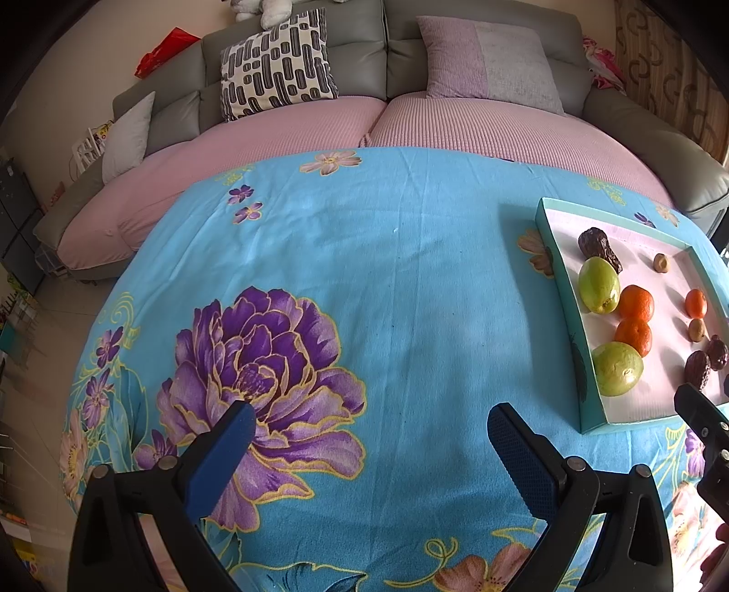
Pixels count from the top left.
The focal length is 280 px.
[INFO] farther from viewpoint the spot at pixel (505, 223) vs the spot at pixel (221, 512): the spot at pixel (505, 223)
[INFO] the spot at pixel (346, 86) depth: 27 inches
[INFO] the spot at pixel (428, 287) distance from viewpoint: 9 inches
